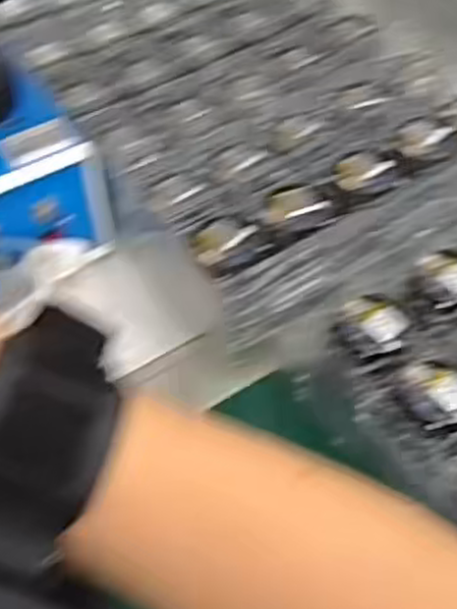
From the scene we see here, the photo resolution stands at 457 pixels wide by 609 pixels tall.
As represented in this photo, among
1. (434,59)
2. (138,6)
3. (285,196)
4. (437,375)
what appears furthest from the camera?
(138,6)

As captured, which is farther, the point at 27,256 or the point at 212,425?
the point at 27,256

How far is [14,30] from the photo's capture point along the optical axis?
2.082 feet

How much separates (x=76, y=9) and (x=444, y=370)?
1.475 feet

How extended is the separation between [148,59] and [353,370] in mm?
327

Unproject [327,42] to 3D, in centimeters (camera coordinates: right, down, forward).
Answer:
(8.3, -22.0, 62.7)

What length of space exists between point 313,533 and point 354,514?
0.042ft

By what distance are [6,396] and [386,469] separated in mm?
302

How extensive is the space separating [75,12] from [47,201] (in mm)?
253

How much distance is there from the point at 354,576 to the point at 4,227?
35.4cm

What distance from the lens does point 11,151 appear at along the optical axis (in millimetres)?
485

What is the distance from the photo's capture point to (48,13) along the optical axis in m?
0.656

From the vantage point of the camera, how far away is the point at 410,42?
613mm

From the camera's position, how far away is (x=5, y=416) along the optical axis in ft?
0.581

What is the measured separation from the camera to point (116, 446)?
18.6 centimetres

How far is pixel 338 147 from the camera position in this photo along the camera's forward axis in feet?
1.788

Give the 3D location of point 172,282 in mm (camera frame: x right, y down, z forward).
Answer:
(-40, -17, 558)

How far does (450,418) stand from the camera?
0.446 meters

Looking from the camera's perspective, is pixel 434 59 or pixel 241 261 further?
pixel 434 59

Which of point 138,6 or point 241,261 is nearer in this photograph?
point 241,261

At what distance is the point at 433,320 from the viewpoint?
48.6cm

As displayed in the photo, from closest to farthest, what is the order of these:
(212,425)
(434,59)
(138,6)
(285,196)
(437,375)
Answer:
(212,425) < (437,375) < (285,196) < (434,59) < (138,6)

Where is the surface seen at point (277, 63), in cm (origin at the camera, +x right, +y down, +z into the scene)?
(4.1, -20.2, 62.8)
